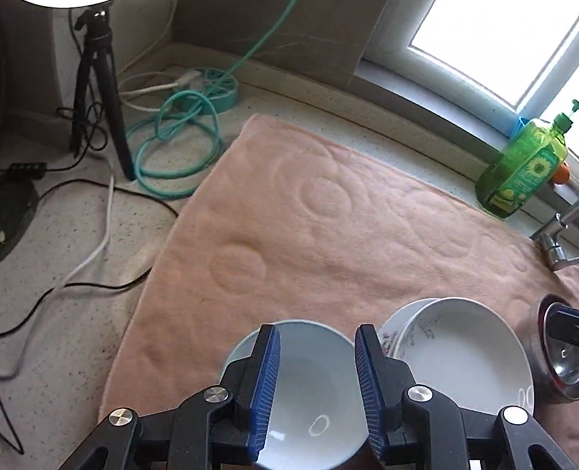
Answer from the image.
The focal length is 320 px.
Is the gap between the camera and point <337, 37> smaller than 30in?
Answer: Yes
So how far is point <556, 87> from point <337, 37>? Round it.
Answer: 20in
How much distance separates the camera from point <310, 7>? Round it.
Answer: 17in
